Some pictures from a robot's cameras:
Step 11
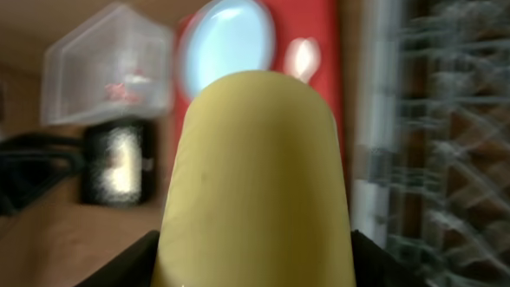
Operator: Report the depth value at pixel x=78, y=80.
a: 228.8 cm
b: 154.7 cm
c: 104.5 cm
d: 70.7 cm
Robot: d
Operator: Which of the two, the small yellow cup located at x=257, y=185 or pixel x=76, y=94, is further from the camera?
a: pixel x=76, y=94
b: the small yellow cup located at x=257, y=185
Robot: a
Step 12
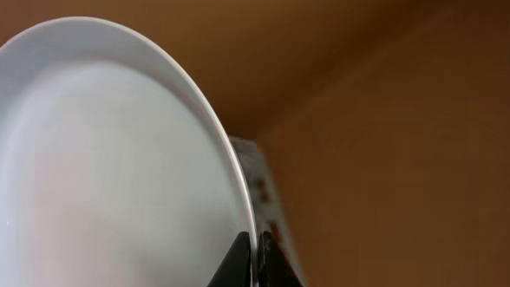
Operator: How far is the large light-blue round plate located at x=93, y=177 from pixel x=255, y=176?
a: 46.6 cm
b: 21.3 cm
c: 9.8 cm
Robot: a
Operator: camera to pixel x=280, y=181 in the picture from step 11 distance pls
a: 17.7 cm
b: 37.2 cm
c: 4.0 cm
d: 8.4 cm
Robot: d
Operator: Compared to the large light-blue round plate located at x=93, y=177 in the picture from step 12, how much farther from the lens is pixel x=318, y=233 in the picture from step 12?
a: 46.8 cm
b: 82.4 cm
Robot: a
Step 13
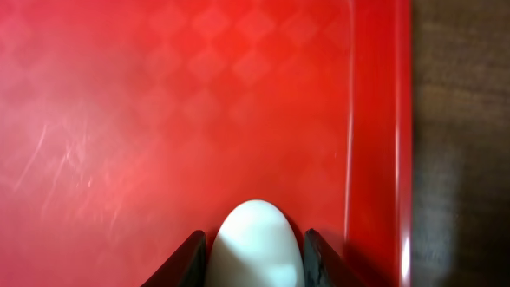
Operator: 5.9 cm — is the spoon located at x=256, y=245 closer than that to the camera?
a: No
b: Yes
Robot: a
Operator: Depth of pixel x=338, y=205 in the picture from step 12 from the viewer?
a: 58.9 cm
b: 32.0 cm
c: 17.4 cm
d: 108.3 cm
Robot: a
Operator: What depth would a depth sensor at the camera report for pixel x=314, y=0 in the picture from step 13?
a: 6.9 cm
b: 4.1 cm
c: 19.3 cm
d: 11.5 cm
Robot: d
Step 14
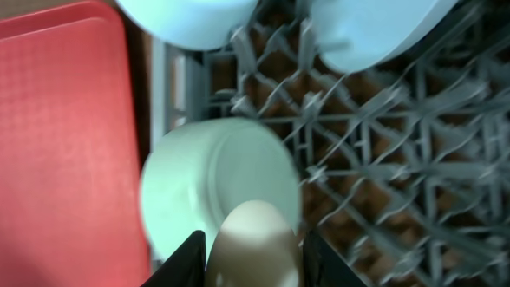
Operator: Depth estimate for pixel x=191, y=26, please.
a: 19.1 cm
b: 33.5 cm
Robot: a
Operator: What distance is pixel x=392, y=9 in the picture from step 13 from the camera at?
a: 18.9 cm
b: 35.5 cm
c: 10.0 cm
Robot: c
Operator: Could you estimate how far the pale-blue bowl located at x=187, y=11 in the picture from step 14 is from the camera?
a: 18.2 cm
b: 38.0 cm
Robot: a
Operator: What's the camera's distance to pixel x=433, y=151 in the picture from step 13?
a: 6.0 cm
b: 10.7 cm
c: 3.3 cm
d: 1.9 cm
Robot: b
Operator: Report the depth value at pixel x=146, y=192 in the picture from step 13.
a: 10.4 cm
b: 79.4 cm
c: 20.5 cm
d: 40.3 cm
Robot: a
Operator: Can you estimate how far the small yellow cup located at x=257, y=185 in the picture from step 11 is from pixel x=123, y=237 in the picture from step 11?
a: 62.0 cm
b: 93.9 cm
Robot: a
